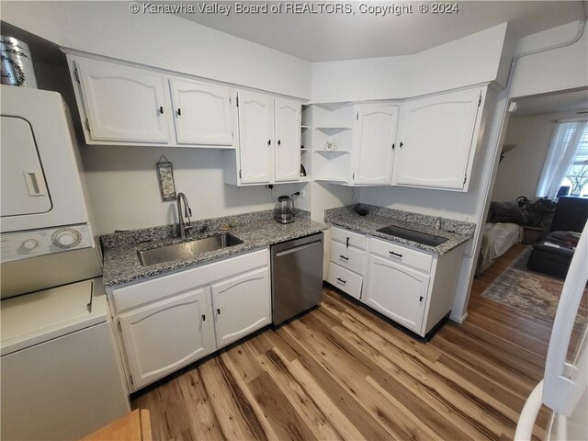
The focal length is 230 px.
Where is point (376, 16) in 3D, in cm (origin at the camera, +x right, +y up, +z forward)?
(52, 128, 146)

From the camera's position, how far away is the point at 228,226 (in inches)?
87.7

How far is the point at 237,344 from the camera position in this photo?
6.40 ft

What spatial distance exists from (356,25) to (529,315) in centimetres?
311

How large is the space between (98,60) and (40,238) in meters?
1.03

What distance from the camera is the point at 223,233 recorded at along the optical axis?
2092 mm

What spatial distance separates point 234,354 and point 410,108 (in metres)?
2.56

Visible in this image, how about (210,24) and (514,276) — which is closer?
(210,24)

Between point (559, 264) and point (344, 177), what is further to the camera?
point (559, 264)

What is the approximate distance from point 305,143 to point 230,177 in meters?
0.89

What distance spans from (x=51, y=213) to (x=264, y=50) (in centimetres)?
180

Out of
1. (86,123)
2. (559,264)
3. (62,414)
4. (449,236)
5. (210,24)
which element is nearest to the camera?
(62,414)

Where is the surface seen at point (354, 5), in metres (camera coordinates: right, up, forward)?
(0.36, 1.28, 1.38)

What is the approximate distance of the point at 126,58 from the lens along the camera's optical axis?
53.9 inches

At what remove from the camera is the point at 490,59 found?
61.9 inches

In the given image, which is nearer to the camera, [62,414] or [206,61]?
[62,414]

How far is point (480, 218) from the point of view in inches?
78.8

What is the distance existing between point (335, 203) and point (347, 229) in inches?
17.0

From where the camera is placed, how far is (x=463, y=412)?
1450 millimetres

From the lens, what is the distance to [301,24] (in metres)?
1.56

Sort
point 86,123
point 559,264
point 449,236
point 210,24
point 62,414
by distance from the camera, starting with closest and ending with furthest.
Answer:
point 62,414, point 86,123, point 210,24, point 449,236, point 559,264

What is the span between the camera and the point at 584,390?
568 mm

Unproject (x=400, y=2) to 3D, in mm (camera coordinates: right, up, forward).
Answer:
(614, 1262, 1341)
